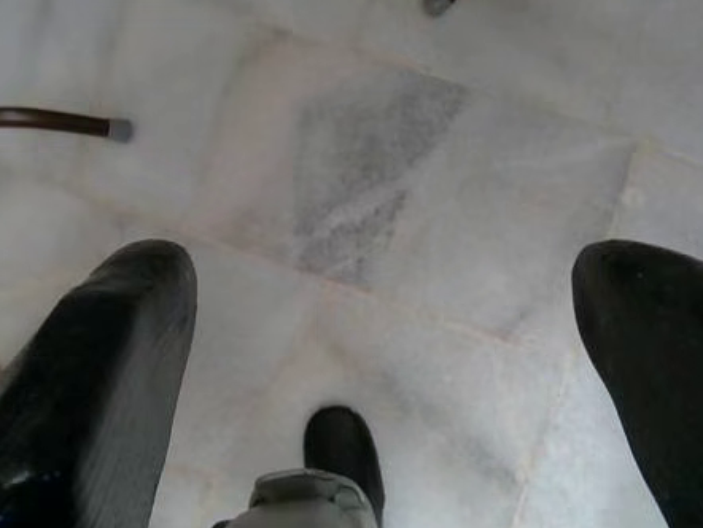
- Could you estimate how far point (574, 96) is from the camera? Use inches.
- It's 27.9 inches away.
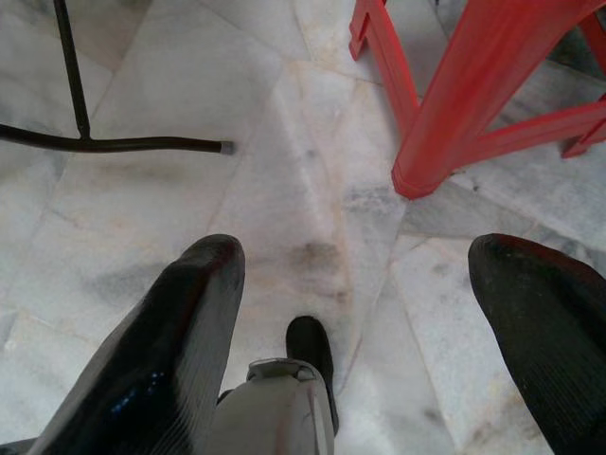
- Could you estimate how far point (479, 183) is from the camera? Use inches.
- It's 26.9 inches away.
